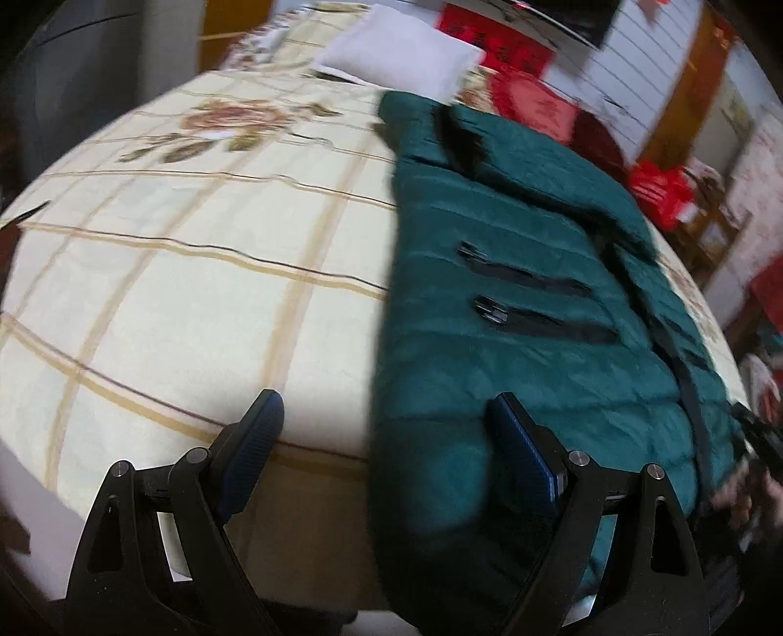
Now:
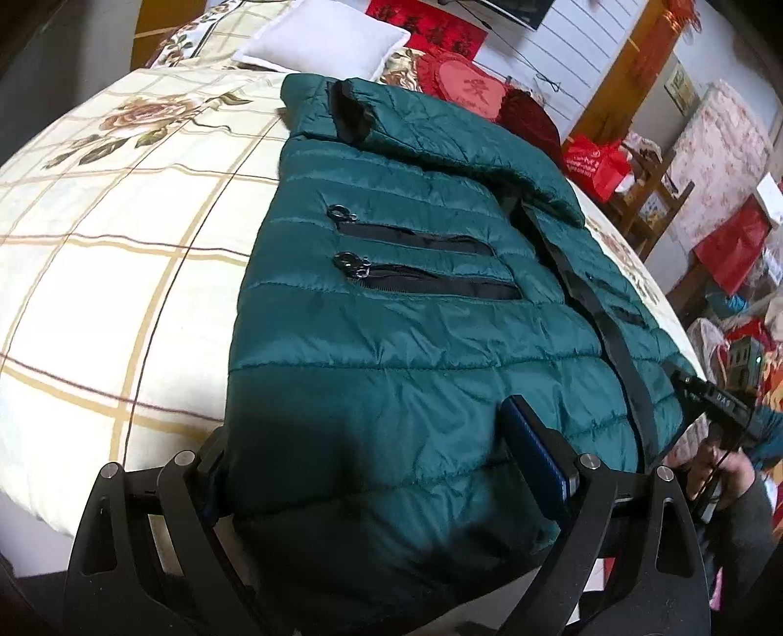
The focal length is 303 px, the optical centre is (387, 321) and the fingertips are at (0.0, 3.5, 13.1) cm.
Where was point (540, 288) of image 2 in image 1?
[633, 334]
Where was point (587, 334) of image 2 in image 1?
[669, 380]
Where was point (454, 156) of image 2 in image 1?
[557, 195]
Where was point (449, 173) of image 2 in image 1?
[549, 210]
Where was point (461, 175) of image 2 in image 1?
[559, 213]
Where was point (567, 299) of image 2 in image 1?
[653, 345]
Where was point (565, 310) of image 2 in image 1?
[653, 357]
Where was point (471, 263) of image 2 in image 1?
[579, 308]
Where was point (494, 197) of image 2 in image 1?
[587, 236]
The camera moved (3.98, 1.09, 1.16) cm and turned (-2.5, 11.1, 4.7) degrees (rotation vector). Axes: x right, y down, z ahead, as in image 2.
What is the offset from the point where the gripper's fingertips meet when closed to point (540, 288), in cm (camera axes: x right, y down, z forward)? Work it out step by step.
Same point in image 1: (633, 334)
Lens distortion: too large to triangulate
Depth by eye ≈ 18.3 cm
Right of the camera ≈ 10.2 cm
Down from the camera ≈ -2.2 cm
Offset = (right, down, depth) - fingertips = (10.2, -2.2, 18.3) - (0.0, 3.5, 13.1) = (10.2, -5.7, 5.2) cm
Between the fingers? no
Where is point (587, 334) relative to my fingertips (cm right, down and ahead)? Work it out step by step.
Same point in image 1: (669, 380)
Lens distortion: too large to triangulate
Depth by eye ≈ 16.0 cm
Right of the camera ≈ 12.6 cm
Down from the camera ≈ 0.8 cm
Offset = (right, down, depth) - fingertips = (12.6, 0.8, 16.0) - (0.0, 3.5, 13.1) = (12.6, -2.7, 2.9) cm
Between the fingers? no
